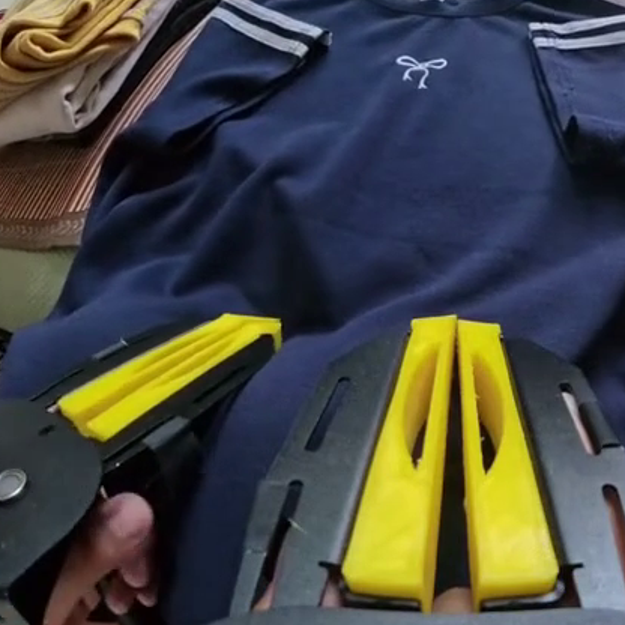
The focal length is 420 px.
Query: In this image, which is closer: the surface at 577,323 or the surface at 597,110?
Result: surface at 577,323
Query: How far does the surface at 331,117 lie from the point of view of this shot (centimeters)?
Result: 34
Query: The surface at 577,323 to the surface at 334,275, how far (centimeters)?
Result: 15
